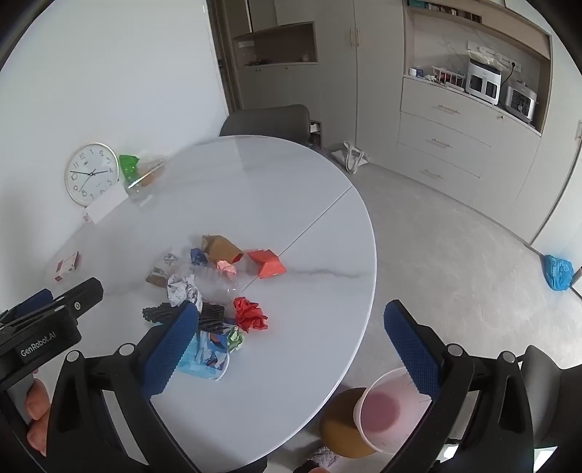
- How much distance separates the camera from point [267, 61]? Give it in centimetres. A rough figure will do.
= 199
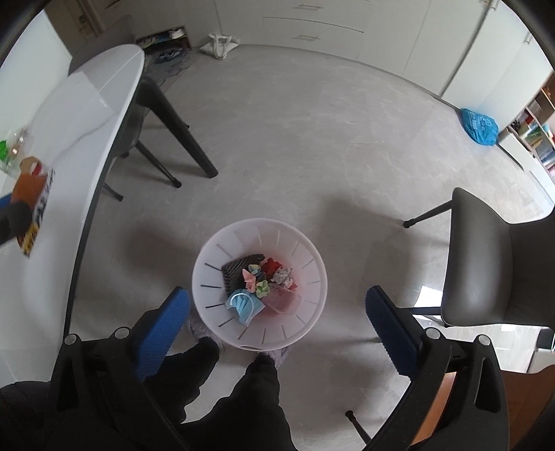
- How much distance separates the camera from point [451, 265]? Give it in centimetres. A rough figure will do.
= 45
